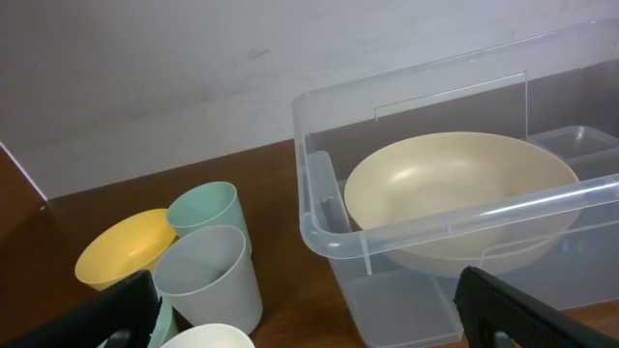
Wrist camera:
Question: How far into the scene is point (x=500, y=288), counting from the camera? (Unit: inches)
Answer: 3

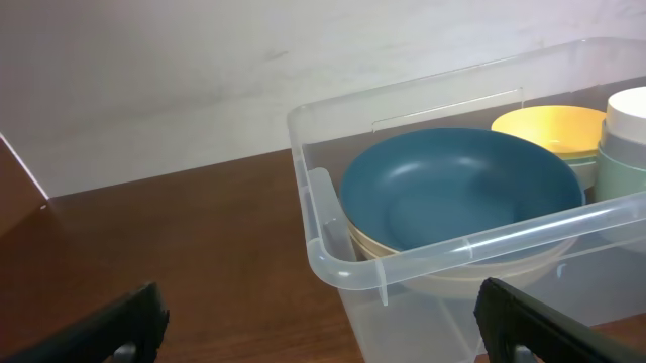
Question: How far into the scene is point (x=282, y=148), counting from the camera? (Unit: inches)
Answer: 25

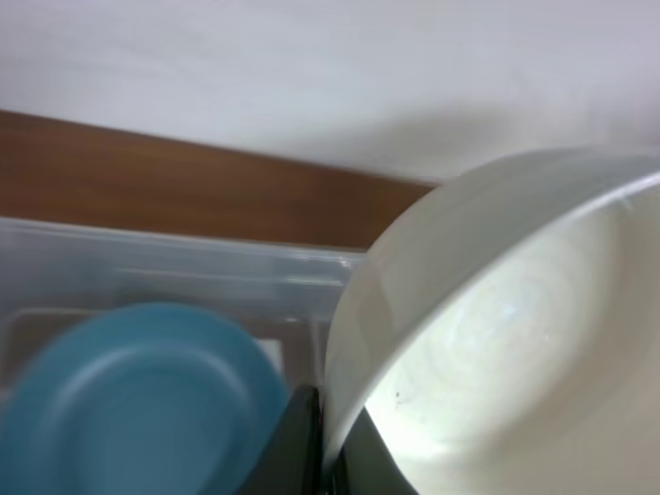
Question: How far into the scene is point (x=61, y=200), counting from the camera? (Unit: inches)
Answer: 17

